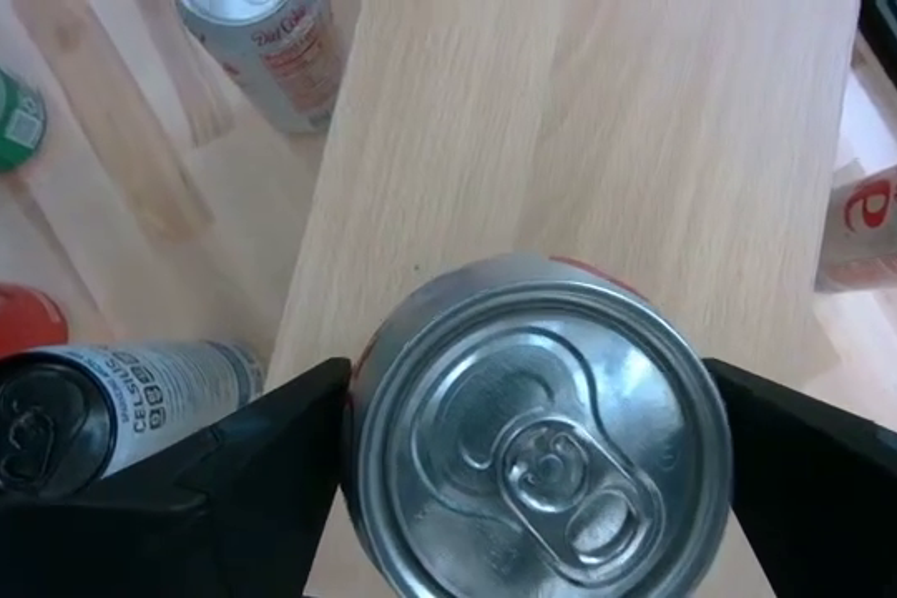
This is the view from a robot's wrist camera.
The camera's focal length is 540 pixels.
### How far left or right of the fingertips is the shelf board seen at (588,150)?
right: 2.9 cm

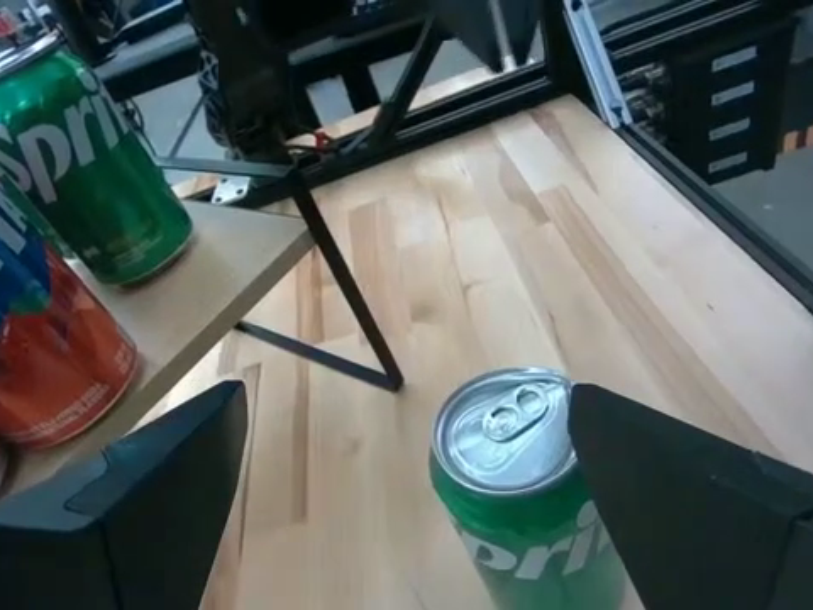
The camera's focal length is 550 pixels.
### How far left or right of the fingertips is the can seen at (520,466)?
right: 3.8 cm

